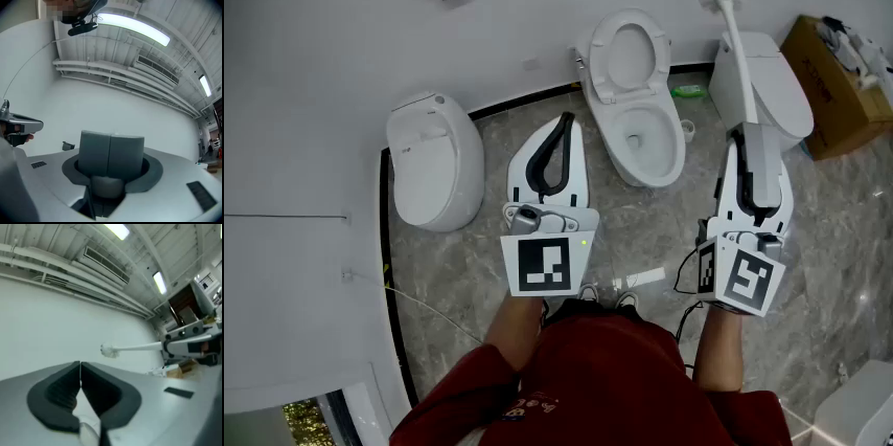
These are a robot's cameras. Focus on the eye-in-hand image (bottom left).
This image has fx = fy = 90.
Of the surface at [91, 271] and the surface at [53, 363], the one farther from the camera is the surface at [91, 271].
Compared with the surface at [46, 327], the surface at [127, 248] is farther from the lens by 0.37 m.
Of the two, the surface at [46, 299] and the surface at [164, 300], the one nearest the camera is the surface at [46, 299].
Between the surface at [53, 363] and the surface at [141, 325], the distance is 3.00 m.
